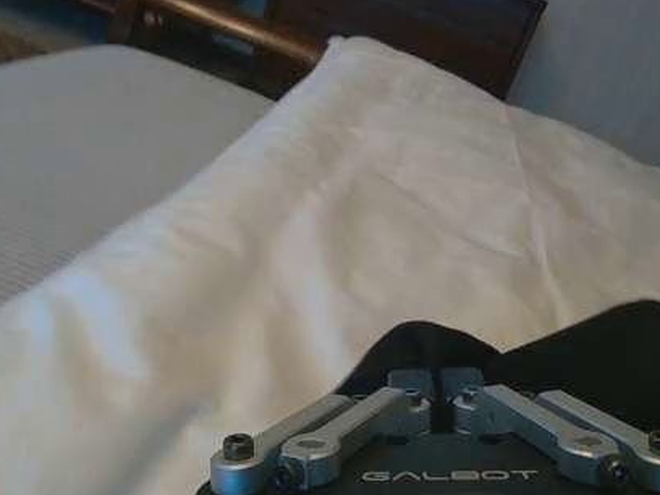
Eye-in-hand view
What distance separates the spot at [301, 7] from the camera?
Roughly 2778 mm from the viewpoint.
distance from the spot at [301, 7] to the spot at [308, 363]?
Looks like 2688 mm.
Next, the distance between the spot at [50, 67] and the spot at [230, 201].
I'd say 819 mm.
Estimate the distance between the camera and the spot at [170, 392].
I'd estimate 275 mm.
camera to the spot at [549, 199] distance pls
709 mm, roughly.
